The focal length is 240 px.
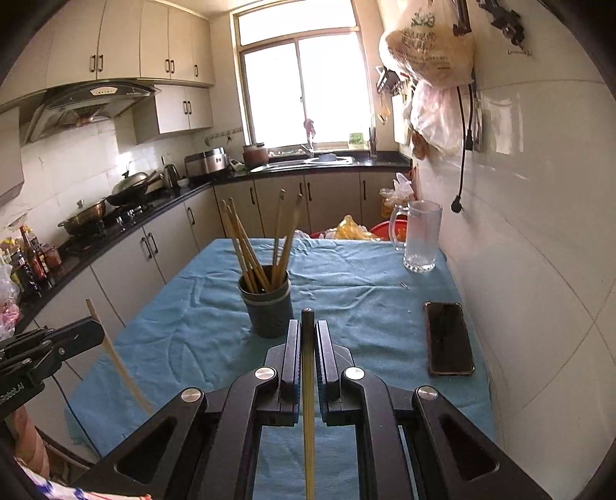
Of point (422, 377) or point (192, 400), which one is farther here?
point (422, 377)

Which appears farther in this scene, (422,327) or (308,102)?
(308,102)

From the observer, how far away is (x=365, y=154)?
1772 mm

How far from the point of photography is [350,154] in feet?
5.966

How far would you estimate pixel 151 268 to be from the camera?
3.715 feet

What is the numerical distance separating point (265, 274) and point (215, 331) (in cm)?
15.1

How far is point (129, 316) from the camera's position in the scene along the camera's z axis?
0.974 meters

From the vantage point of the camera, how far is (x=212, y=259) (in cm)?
65.4

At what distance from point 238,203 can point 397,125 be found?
1.321 meters

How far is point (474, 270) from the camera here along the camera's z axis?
20.97 inches

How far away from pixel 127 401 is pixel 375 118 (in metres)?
2.096

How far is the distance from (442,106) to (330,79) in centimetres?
157.8

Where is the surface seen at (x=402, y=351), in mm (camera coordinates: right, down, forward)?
(156, 136, 333)

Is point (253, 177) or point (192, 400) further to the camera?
point (253, 177)

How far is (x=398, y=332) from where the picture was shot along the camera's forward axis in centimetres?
36.7

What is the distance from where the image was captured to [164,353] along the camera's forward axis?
0.364 metres

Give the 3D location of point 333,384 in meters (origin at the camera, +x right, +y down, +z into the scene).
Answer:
(0.010, 0.041, 0.075)

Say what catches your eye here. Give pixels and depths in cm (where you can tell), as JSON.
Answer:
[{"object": "black phone", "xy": [448, 338], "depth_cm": 32.5}, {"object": "dark green cup", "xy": [269, 304], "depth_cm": 34.7}, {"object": "glass mug", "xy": [421, 235]}]
